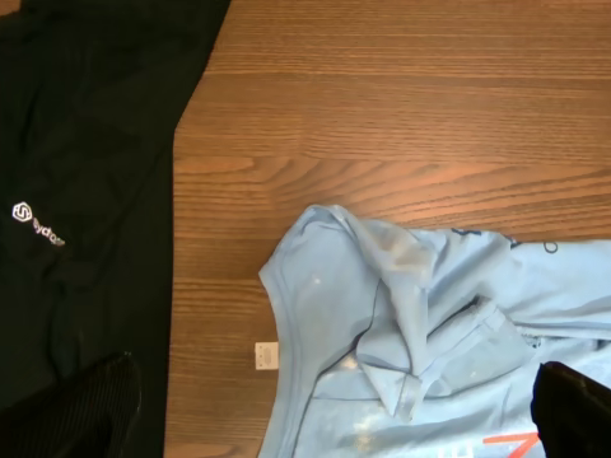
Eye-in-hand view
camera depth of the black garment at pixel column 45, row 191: 42 centimeters
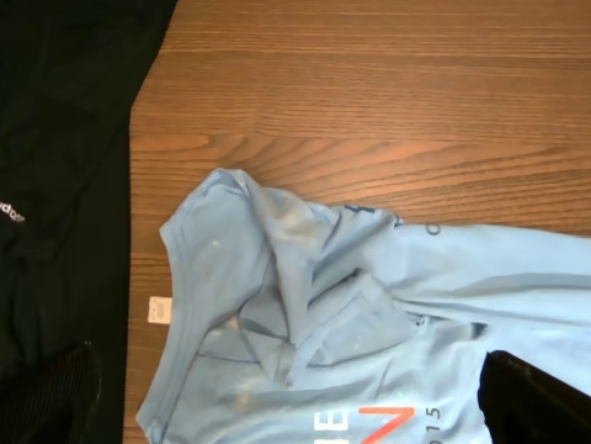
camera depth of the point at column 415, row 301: 40 centimeters
